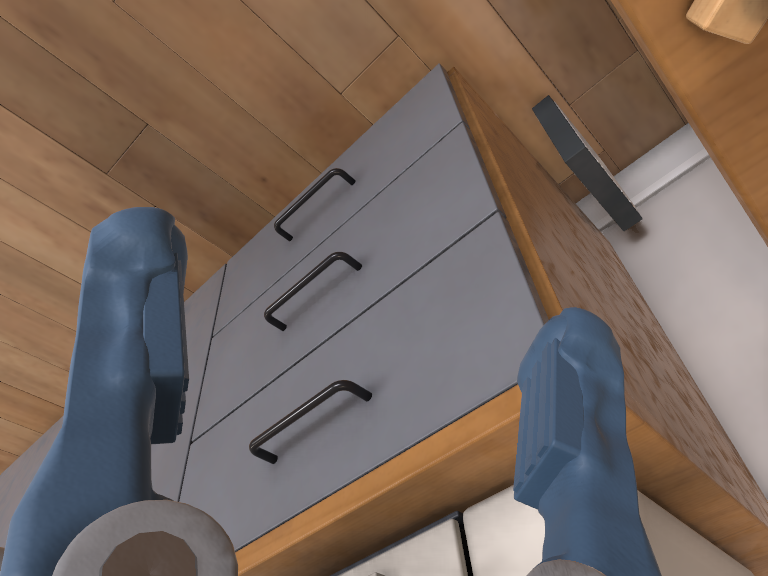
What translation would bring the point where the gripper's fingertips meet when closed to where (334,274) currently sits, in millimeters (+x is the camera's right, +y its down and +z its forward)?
(-60, -20, 624)

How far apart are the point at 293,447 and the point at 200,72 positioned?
0.691 meters

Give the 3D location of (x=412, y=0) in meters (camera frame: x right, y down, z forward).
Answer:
(0.046, -0.464, 0.941)

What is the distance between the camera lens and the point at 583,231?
0.898m

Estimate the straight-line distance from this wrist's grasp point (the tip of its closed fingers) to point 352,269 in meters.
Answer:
0.598

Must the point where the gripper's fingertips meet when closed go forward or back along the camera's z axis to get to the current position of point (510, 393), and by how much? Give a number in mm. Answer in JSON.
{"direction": "forward", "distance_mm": 312}

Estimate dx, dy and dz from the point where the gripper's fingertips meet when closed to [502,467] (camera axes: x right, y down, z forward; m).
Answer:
(0.098, 0.140, 0.340)

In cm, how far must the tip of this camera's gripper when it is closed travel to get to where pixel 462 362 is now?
38.3

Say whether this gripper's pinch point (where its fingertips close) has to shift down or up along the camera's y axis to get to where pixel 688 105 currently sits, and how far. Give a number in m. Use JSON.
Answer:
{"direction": "up", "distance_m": 0.094}

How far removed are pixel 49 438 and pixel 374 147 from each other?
1021 millimetres

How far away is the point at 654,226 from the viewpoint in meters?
1.068

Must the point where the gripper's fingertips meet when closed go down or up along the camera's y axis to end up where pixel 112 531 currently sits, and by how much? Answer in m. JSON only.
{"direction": "down", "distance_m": 0.023}

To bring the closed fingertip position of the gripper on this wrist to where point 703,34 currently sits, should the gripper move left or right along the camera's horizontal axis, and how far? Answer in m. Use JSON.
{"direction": "right", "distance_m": 0.150}

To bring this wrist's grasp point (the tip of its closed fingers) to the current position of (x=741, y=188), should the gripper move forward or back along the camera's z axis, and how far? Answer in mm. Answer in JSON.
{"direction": "forward", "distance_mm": 205}

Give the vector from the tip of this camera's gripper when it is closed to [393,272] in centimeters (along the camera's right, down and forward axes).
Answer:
(1.4, -2.0, 52.5)

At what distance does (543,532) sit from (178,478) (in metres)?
0.509

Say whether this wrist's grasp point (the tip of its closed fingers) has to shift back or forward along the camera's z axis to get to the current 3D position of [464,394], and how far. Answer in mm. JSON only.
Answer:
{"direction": "forward", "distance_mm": 350}

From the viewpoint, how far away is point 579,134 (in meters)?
1.011

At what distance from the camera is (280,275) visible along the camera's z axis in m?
0.869

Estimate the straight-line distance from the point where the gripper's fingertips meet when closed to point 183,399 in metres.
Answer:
0.047
